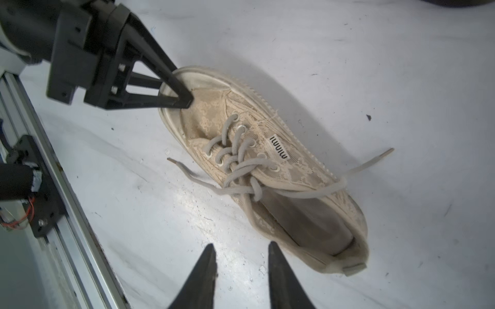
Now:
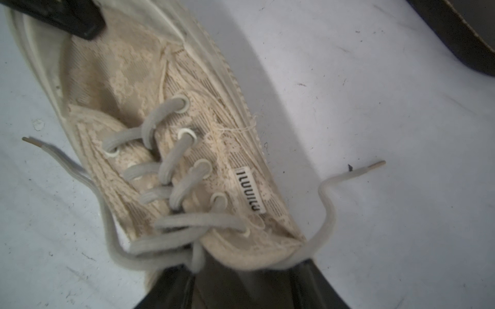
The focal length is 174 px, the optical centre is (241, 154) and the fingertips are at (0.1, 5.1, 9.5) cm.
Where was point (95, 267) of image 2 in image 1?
[213, 224]
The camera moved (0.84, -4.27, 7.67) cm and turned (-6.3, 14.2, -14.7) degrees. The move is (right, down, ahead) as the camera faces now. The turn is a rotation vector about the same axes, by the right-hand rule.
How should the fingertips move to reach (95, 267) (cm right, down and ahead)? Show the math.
Same point in image 1: (213, 224)
Lens distortion: small
With the camera's turn undone = (213, 224) rotated by (6.3, -14.2, 14.7) degrees = (152, 192)
Parallax in y = 192 - 267 = -75 px
Pixels from centre = 192 - 154 = 38 px
Depth = (focal length * move down - pixels from centre * move ahead) / parallax = (174 * (-4.27) - 38 * 7.67) / (-75) = (-742.98 - 291.46) / (-75) = -1034.44 / (-75) = 13.8 cm
Right of the camera: about -11.6 cm
Down from the camera: about 8.5 cm
Offset = (right, down, depth) - fingertips = (-11.6, 8.5, 13.8) - (0.1, 5.1, 9.5) = (-11.7, 3.4, 4.3) cm
Between the fingers? no
